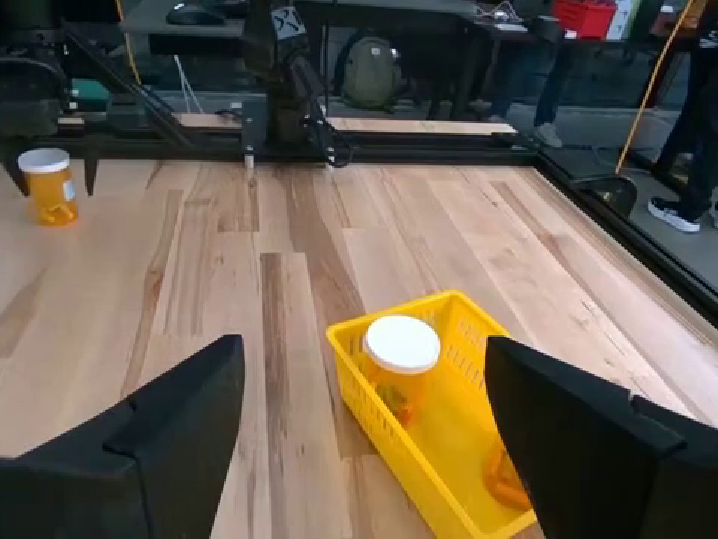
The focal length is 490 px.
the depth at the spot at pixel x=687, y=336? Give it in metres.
0.446 m
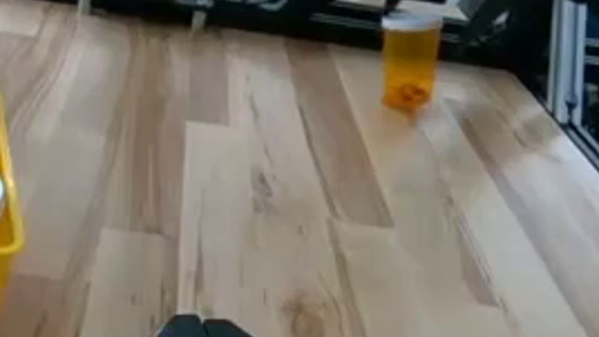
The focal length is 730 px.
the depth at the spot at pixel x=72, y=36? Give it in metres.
0.608 m
